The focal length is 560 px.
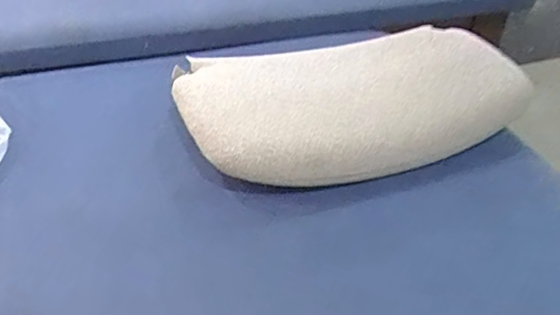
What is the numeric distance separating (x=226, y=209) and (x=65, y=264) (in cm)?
17.7

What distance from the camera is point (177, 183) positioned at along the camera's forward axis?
0.652m

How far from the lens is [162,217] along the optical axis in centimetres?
62.8

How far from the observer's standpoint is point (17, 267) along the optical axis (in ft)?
1.883

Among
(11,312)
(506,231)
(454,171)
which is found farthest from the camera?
(454,171)

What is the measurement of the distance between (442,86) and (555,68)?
178.5 cm

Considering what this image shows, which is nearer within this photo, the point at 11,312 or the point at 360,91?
the point at 11,312

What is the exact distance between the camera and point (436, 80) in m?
0.716

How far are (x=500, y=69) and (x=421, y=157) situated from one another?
0.170 m

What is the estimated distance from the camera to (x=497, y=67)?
0.717 metres

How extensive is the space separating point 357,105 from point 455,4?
1.361 ft

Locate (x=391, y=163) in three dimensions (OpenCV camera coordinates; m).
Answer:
(0.129, 0.007, 0.646)

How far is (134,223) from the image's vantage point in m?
0.626

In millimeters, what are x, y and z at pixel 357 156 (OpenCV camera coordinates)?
(84, -1, 612)

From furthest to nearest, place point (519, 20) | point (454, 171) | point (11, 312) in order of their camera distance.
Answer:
point (519, 20) > point (454, 171) > point (11, 312)

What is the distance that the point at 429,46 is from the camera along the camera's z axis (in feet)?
2.527

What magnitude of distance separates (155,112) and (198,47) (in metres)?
0.184

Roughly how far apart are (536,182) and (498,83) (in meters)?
0.130

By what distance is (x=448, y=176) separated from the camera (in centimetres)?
66.4

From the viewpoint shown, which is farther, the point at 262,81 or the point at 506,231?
the point at 262,81

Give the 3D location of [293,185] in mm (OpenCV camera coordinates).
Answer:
(15, 31, 610)

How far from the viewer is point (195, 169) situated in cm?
65.9
